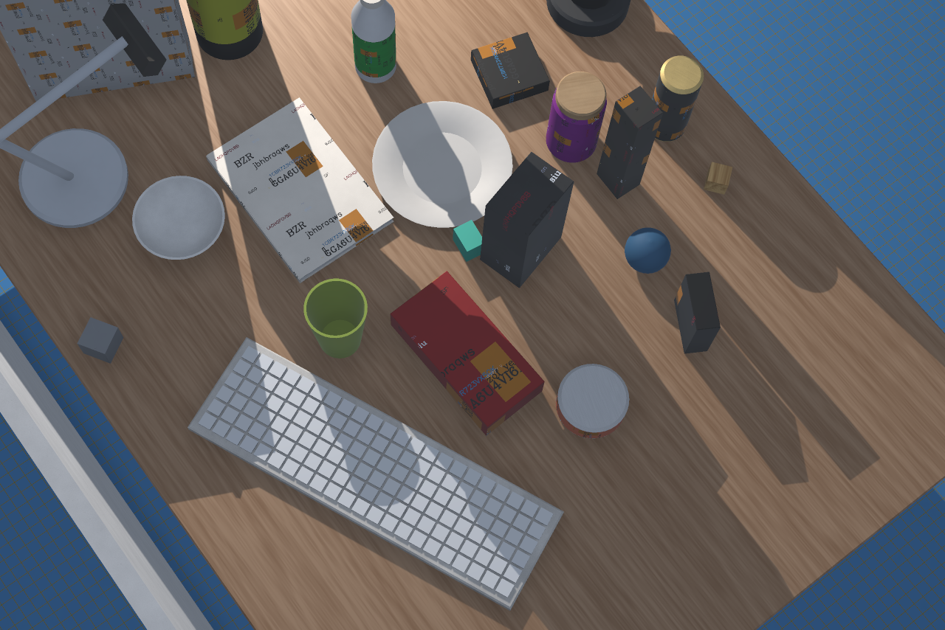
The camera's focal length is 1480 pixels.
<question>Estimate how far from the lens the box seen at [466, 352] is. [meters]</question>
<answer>1.8m</answer>
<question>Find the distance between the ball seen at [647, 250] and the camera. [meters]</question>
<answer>1.8m</answer>
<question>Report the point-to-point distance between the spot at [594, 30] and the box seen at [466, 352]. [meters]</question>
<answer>0.5m</answer>
